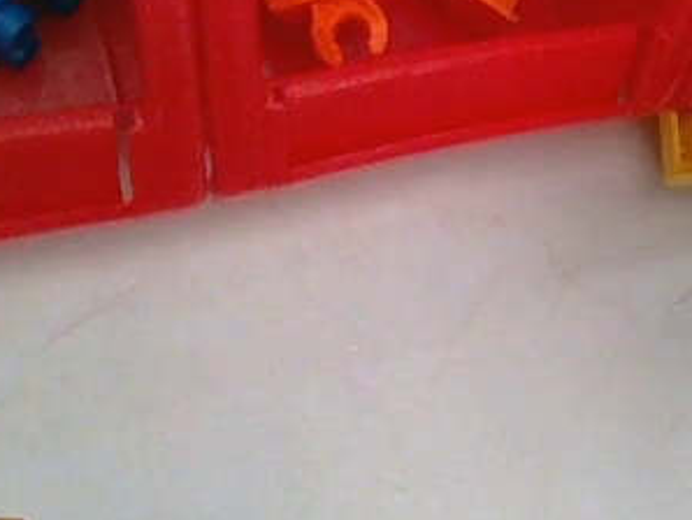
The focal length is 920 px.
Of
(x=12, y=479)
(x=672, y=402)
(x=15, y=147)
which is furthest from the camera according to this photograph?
(x=672, y=402)

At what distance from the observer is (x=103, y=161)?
18.2 cm

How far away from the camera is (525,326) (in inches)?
9.75

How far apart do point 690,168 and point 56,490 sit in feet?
0.59

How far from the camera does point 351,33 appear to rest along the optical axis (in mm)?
217

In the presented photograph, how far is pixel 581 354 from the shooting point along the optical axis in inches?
9.89

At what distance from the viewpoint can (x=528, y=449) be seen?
0.24 meters

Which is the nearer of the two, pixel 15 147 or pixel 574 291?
pixel 15 147

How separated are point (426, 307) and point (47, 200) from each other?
0.324 ft

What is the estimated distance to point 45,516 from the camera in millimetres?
215

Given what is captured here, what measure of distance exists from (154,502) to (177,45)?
0.11m

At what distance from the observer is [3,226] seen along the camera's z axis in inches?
7.28

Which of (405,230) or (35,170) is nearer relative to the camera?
(35,170)

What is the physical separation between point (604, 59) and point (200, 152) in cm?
9.9

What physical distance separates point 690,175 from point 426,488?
4.34 inches

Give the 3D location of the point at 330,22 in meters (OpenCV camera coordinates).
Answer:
(-0.003, -0.055, 0.212)

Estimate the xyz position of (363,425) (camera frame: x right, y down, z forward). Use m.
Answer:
(0.005, 0.042, 0.234)

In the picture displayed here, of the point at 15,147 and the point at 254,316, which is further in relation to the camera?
the point at 254,316

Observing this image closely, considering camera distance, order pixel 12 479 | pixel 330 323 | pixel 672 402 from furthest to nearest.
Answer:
pixel 672 402
pixel 330 323
pixel 12 479

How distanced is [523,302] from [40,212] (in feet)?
0.41

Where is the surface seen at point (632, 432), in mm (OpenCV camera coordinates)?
(82, 50, 253)

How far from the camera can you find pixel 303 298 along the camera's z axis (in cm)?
23.3

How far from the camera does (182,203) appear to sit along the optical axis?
0.634 feet
